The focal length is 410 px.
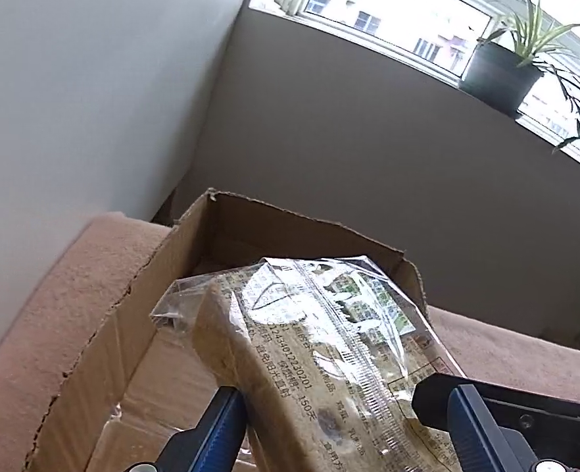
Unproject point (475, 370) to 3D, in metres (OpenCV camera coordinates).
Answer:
(0.159, 0.115, 0.310)

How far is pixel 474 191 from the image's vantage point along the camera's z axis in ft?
2.457

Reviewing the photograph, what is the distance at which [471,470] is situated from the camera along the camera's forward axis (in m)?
0.077

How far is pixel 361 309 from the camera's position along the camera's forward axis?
5.39 inches

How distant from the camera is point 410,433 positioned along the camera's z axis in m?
0.107

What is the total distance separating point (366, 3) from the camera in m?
1.262

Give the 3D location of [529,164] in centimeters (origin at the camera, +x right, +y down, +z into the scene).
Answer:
(47.5, -15.8, 70.9)

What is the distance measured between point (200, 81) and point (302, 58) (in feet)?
0.612

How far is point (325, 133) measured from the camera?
28.22 inches

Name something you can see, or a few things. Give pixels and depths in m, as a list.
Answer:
- potted plant (508,74): 0.634 m
- open cardboard box (94,370): 0.156 m

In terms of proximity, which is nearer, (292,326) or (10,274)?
(292,326)

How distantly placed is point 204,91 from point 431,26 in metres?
1.056

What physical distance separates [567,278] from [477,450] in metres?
1.000

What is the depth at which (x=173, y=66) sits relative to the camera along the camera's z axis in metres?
0.430

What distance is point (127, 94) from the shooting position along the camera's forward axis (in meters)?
0.329

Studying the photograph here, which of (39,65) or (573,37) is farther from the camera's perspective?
(573,37)

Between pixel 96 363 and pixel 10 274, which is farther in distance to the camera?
pixel 10 274

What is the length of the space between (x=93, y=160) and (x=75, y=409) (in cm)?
22.8
